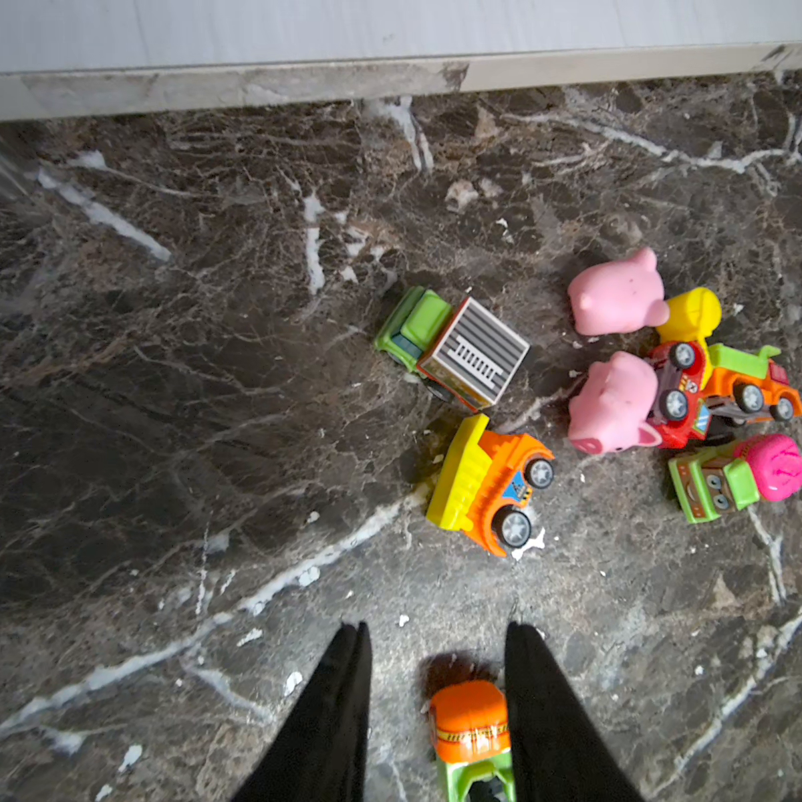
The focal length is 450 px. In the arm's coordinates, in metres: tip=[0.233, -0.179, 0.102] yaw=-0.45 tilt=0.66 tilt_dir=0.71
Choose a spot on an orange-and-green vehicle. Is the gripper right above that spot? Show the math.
Orange-and-green vehicle: pixel (472, 728)
Where the gripper would land: (373, 552)
Offset right in the image: about 0.032 m
Offset up in the image: about -0.055 m
Image right, in the arm's axes = (cos(yaw), sin(yaw)) = (cos(-0.45), sin(-0.45)) = (0.900, -0.435)
Image up, in the arm's axes = (-sin(yaw), cos(yaw)) = (0.435, 0.900)
Move = offset right * image right + offset up * image up = 0.032 * (0.900, -0.435) + (-0.055) * (0.435, 0.900) = (0.005, -0.063) m
New position = tip + move = (0.233, -0.179) + (0.005, -0.063) = (0.238, -0.242) m
Distance to move = sqrt(0.005^2 + (-0.063)^2) = 0.063 m
Lined up (within 0.02 m)? 0.063 >= 0.02, so no
